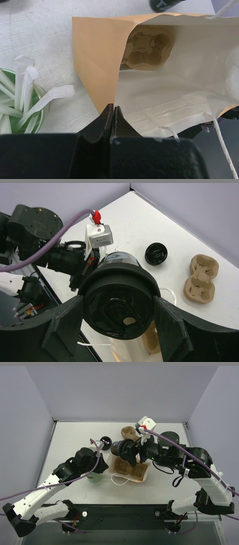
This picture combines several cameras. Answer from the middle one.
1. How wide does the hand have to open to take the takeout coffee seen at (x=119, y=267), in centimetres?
About 7.6 cm across.
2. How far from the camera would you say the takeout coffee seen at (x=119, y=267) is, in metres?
Estimated at 0.135 m.
